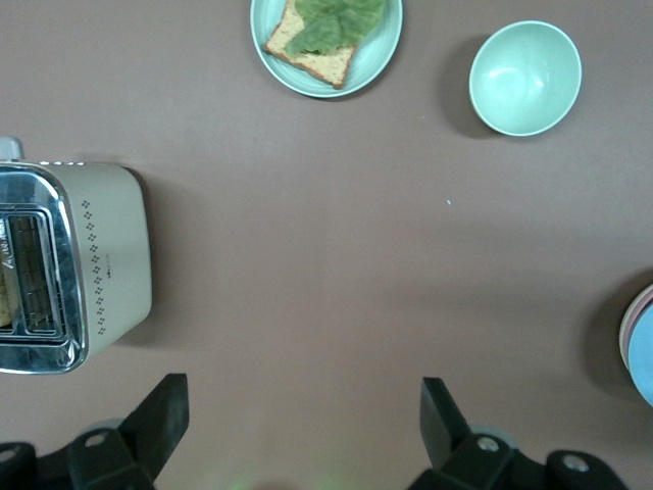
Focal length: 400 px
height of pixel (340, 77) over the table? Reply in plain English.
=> It's 2.4 cm up.
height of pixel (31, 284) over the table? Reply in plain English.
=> Its height is 16.3 cm.
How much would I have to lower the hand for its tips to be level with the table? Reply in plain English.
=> The tips are 43.7 cm up.
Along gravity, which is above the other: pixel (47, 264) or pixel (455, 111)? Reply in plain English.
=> It's pixel (47, 264).
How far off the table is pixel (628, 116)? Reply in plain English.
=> It's 0.0 cm up.
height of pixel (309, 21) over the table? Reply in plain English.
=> Its height is 3.0 cm.
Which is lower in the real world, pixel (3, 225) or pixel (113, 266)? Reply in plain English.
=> It's pixel (113, 266).
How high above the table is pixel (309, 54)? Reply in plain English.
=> Its height is 2.7 cm.
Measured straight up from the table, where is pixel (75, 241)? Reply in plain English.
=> Its height is 17.0 cm.
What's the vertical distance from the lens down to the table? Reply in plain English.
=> It's 58.4 cm up.
